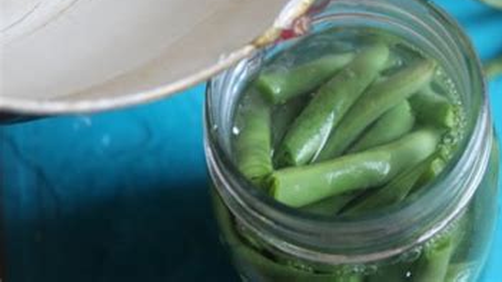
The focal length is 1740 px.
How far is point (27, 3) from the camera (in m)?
0.522
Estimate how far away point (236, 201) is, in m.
0.509
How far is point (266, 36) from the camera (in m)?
0.457
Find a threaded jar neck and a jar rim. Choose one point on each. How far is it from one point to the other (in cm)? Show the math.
Threaded jar neck: at (391, 219), depth ≈ 49.8 cm
Jar rim: at (373, 219), depth ≈ 49.6 cm
Difference in the image plane ≈ 0.5 cm
Depth difference = 49.8 - 49.6 = 0.2 cm
Total distance = √(difference in the image plane² + depth difference²) = √(0.5² + 0.2²) = 0.5 cm
